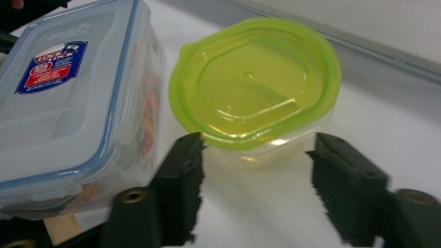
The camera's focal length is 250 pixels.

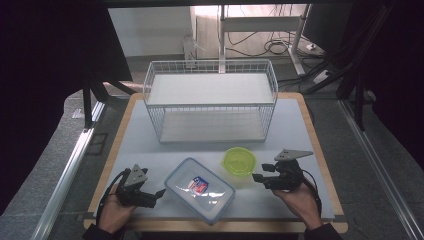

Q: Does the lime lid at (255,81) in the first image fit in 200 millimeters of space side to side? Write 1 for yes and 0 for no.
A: 1
